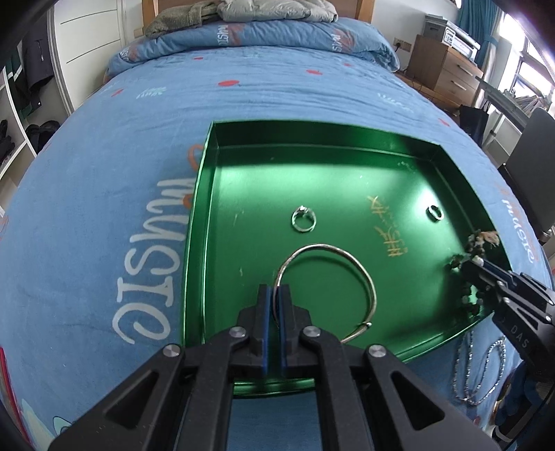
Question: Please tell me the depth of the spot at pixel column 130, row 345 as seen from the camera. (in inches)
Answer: around 4.2 in

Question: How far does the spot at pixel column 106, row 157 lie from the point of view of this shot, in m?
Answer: around 0.210 m

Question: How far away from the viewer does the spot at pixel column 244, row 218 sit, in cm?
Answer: around 16.4 cm

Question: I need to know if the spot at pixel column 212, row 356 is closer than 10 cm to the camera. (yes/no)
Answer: yes

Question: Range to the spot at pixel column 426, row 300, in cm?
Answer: around 13.3 cm

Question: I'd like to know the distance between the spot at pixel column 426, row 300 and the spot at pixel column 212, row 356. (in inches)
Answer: around 6.3 in

